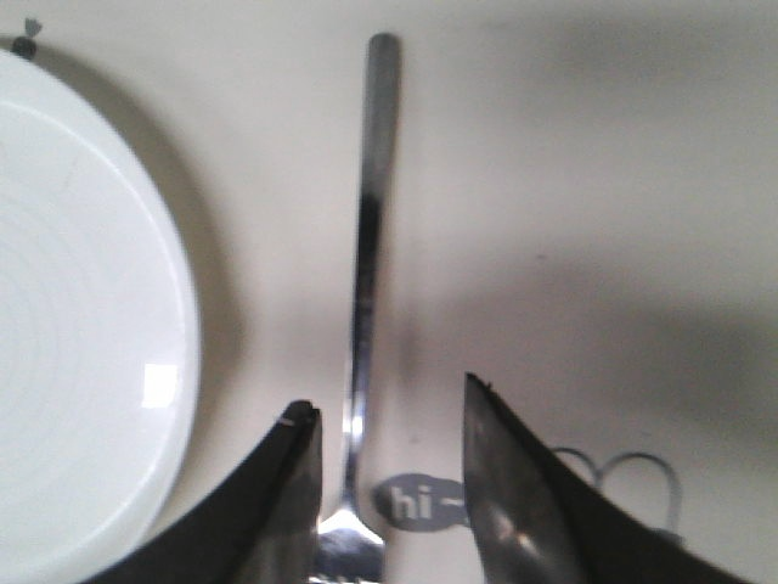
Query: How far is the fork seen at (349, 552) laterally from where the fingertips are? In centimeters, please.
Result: 1.3 centimeters left.
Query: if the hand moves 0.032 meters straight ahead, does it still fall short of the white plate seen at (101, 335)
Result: Yes.
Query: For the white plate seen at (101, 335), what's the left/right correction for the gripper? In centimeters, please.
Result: 9.1 centimeters left.
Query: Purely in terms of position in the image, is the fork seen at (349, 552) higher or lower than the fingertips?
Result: Lower.
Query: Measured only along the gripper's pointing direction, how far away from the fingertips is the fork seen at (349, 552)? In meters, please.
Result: Approx. 0.035 meters.
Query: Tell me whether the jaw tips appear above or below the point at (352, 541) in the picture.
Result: Above.
